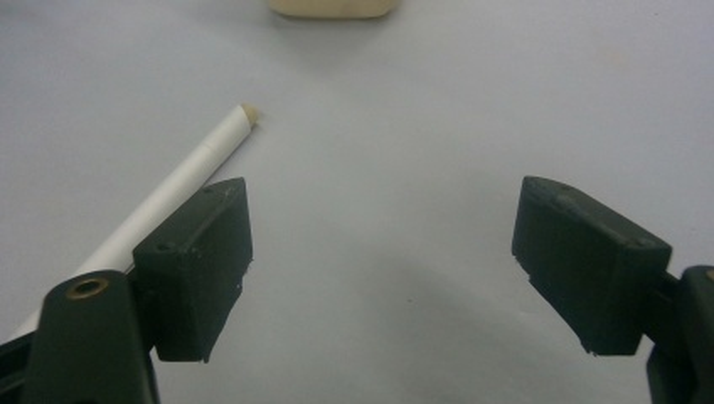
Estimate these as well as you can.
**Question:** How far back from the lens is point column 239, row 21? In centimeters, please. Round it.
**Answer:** 21 cm.

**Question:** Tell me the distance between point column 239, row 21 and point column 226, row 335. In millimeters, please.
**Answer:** 176 mm.

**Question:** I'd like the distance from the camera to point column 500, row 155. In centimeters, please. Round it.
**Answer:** 16 cm.

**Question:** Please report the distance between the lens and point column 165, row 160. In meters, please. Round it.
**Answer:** 0.17 m.

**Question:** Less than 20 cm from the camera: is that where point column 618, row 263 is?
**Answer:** Yep.

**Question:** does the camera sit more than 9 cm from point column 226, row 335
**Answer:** Yep.

